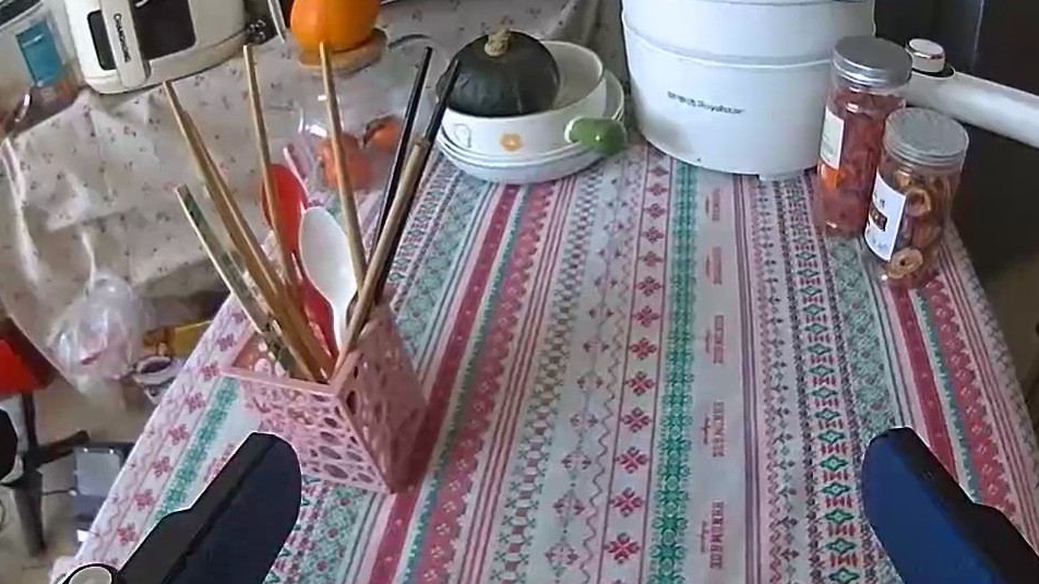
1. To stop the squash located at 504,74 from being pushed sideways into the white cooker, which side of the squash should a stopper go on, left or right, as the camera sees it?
Right
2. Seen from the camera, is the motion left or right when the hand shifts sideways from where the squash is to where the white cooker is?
Right
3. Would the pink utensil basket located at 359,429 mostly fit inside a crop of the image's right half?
No
